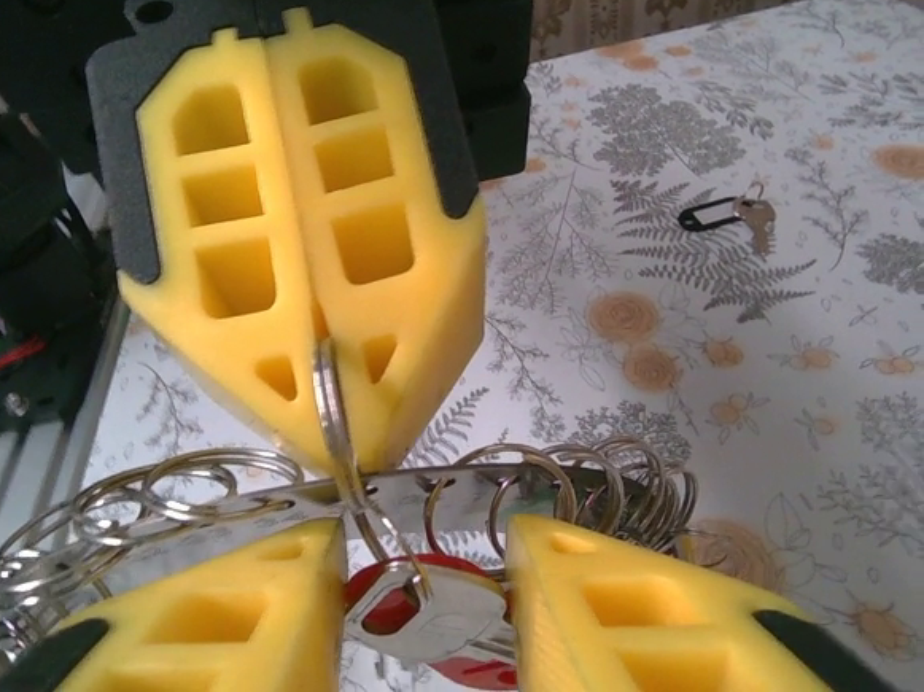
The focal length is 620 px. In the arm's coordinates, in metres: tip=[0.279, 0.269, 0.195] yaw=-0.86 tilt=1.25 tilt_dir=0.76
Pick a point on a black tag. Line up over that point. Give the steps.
Black tag: at (729, 217)
Spot straight below the gripper: (427, 546)
Error right in the picture ≈ 0.180 m
Error up in the picture ≈ 0.289 m
Picture right, in the arm's axes = (cos(yaw), sin(yaw)) = (cos(-0.86), sin(-0.86)) = (0.652, -0.758)
Picture up, in the arm's axes = (-sin(yaw), cos(yaw)) = (0.758, 0.652)
Move = error right × picture right + error up × picture up = 0.180 × (0.652, -0.758) + 0.289 × (0.758, 0.652) = (0.336, 0.052) m
Goal = tip + move = (0.279, 0.269) + (0.336, 0.052) = (0.615, 0.321) m
Distance to move = √(0.336² + 0.052²) = 0.340 m
Lined up to begin with (within 0.02 m)? 0.340 ≥ 0.02, so no
